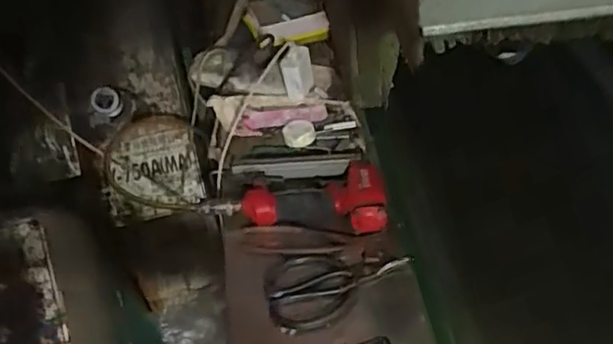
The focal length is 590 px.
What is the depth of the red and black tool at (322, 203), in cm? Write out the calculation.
Opposite edges: (241, 213), (384, 189)
Real span parallel to the image plane ≈ 19.5 cm
Span in the image = √((384 − 241)² + (213 − 189)²) = 145 px
Depth = focal length × real span / span in the image = 590 × 19.5 / 145 = 79.3 cm
